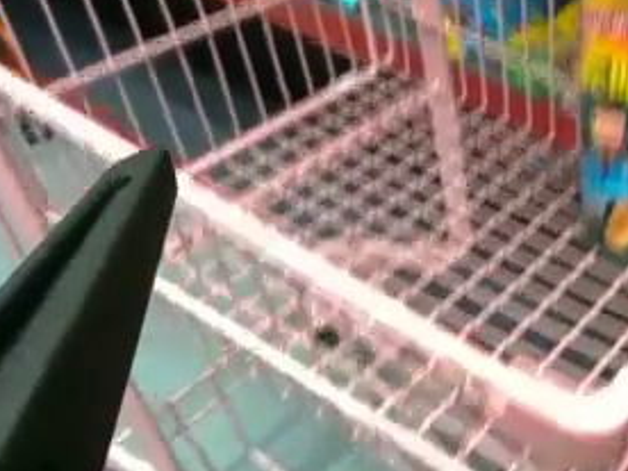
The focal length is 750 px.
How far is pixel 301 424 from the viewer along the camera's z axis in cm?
102.7

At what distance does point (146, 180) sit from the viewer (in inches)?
4.81

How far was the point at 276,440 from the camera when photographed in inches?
40.00

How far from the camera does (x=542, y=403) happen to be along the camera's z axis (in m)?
0.25

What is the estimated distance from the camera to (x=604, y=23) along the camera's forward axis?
1.222ft

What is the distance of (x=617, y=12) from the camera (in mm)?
363

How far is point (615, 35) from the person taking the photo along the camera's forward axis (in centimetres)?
37.2

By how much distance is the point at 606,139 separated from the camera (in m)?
0.42

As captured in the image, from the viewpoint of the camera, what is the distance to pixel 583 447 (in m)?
0.26
